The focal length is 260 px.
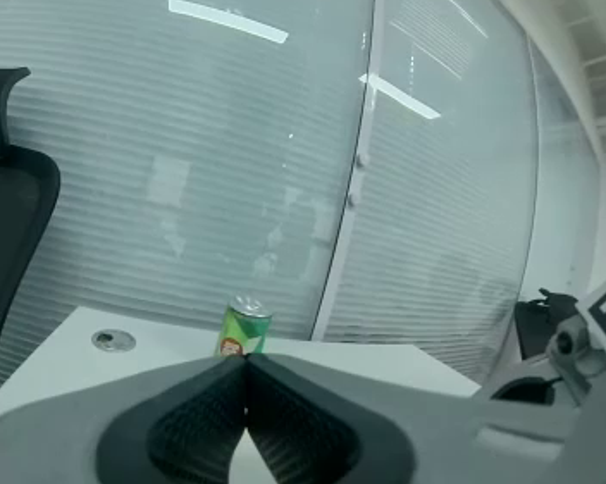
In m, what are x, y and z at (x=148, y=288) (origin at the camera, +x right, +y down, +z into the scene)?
(-0.308, 0.098, 0.462)

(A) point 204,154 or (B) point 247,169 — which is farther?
(B) point 247,169

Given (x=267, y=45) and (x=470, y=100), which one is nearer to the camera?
(x=267, y=45)

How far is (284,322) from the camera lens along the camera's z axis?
600 mm

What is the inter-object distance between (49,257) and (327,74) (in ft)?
2.433

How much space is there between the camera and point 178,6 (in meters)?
0.396

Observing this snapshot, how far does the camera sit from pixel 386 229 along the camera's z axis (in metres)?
0.681

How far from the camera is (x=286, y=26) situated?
504 mm

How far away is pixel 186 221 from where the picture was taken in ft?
1.569

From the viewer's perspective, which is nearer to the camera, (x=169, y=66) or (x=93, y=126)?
(x=93, y=126)

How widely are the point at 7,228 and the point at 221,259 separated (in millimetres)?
388

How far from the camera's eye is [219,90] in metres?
0.467

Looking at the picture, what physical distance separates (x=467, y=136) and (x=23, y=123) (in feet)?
3.998

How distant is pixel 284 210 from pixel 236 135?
19.1 centimetres

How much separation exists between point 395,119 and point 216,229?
542 millimetres

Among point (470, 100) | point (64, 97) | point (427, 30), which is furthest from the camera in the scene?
point (470, 100)

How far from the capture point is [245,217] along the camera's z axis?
1.732ft

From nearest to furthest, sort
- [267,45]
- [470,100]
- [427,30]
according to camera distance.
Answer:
1. [267,45]
2. [427,30]
3. [470,100]

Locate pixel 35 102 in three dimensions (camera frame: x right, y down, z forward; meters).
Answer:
(-0.519, -0.283, 0.305)

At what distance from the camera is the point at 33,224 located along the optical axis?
9.77 inches

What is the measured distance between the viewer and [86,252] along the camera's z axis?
0.399 meters

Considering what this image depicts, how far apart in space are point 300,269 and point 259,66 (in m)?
0.465

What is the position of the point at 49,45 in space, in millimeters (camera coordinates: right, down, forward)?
(-503, -415, 291)
